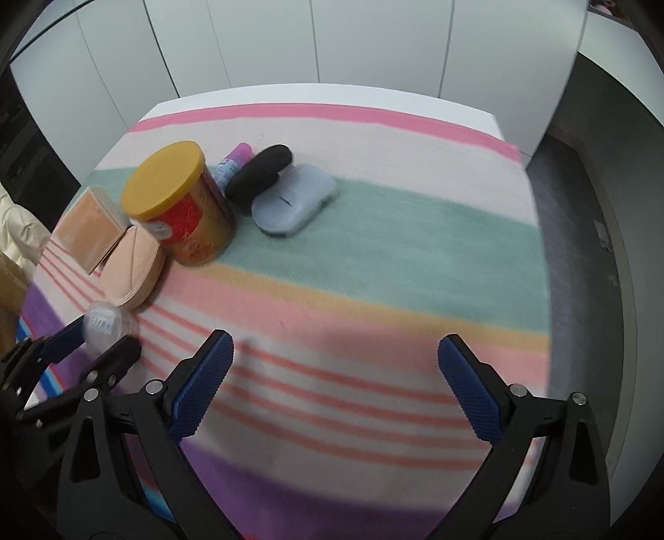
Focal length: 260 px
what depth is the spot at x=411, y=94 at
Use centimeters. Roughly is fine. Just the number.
25
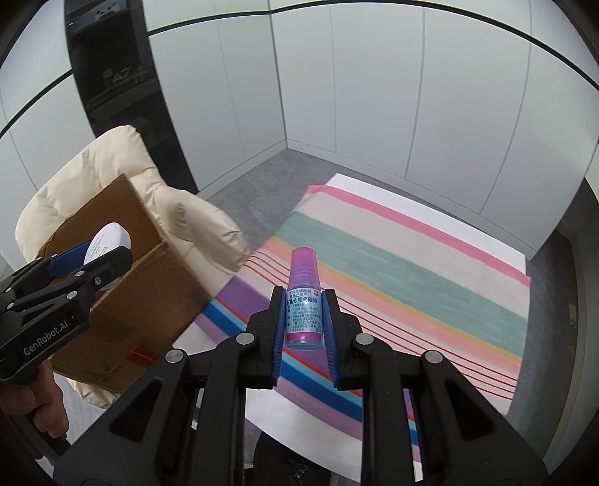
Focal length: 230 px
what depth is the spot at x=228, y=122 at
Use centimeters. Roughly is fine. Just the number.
117
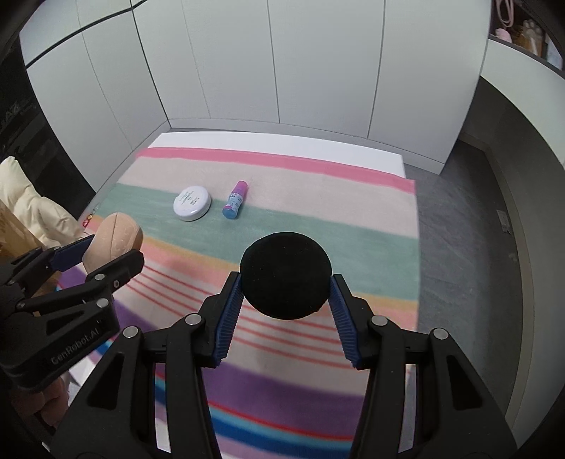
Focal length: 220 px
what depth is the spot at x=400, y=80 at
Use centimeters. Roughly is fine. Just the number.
66
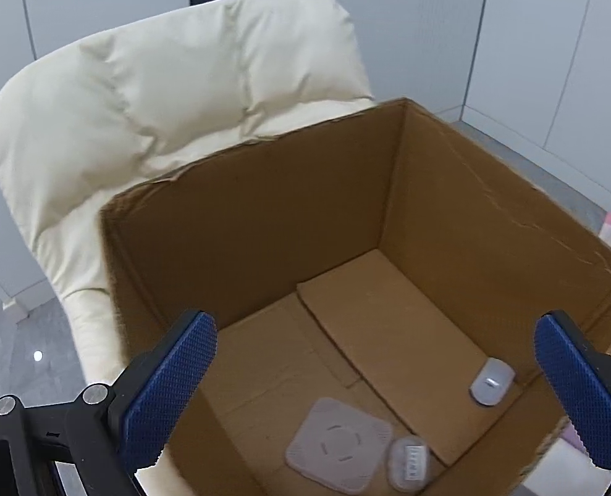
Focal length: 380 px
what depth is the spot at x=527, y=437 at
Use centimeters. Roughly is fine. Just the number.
18
